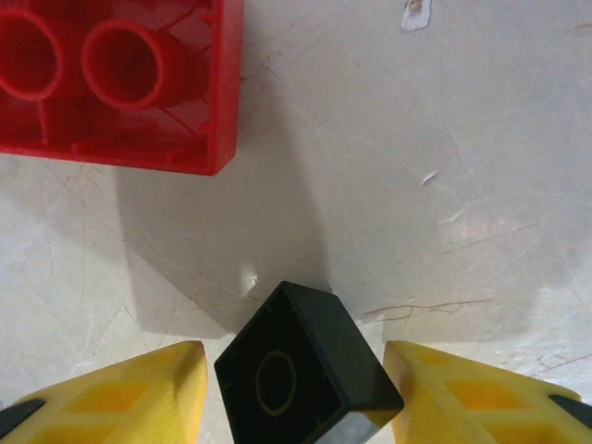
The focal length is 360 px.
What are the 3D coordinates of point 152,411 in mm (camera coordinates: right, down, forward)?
(-23, 32, 61)

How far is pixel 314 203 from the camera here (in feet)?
0.28

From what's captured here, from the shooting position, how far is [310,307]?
8.1 centimetres

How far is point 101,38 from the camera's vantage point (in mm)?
56

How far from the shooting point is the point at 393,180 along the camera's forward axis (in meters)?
0.08

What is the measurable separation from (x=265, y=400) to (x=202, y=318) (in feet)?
0.10

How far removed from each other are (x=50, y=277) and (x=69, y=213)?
21 millimetres

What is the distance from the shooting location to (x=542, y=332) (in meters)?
0.10

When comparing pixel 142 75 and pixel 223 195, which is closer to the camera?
pixel 142 75

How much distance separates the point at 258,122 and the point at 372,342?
6.6cm

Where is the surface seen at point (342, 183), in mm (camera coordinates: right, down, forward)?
(12, -9, 84)

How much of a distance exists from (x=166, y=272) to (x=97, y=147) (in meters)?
0.04

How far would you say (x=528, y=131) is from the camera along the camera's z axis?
7.8 centimetres

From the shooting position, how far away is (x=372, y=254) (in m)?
0.09

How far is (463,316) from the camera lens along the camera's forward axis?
9.6 cm

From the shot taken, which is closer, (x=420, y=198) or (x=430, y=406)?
(x=430, y=406)
